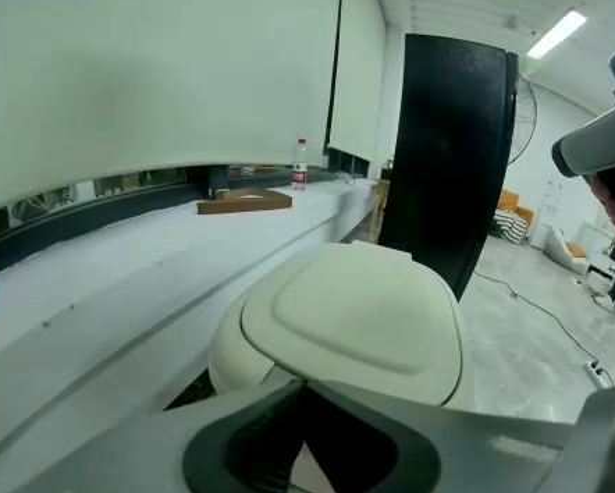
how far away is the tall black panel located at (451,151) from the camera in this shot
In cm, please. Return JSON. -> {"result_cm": 63.7}
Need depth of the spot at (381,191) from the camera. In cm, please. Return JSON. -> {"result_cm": 182.2}
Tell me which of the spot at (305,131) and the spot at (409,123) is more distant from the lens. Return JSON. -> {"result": "spot at (305,131)"}
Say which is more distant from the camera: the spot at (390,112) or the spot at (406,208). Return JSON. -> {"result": "spot at (390,112)"}
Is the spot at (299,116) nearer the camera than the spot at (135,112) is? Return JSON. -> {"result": false}
